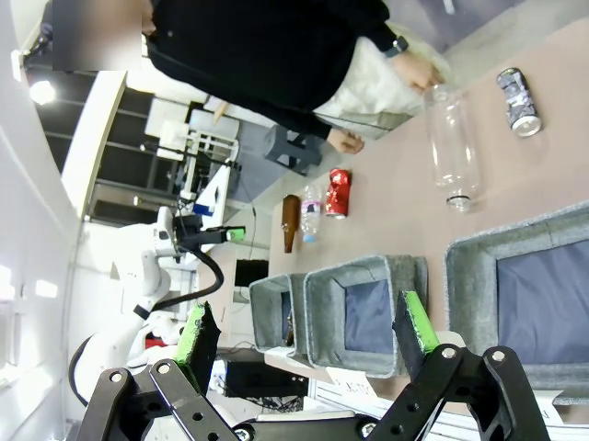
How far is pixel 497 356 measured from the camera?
88mm

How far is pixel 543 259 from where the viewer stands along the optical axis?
38.4cm

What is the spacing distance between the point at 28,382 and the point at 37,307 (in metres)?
0.927

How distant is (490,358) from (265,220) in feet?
10.994

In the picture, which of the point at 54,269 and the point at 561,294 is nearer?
the point at 561,294

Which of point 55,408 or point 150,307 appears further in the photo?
point 55,408

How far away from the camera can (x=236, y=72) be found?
29.33 inches

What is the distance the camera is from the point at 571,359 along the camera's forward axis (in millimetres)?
311

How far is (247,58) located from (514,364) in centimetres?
78.9

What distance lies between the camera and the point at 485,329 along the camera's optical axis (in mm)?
440

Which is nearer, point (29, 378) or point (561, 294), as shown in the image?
point (561, 294)

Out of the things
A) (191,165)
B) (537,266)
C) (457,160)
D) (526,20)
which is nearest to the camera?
(537,266)

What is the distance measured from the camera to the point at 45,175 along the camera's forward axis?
328.8 centimetres

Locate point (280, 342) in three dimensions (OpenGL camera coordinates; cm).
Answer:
(-4.7, -37.2, -105.9)

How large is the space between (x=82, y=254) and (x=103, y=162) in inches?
69.47

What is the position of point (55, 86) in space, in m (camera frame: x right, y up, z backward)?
(-4.013, 2.377, -4.298)

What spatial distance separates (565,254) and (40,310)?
4482 mm

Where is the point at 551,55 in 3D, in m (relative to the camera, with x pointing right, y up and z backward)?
(0.420, 0.283, -0.382)

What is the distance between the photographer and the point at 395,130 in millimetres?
735

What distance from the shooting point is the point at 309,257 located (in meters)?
0.998

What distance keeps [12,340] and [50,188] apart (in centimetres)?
205.1

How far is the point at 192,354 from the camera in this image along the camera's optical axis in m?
0.117

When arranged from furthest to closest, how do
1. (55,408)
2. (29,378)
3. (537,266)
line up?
(55,408)
(29,378)
(537,266)
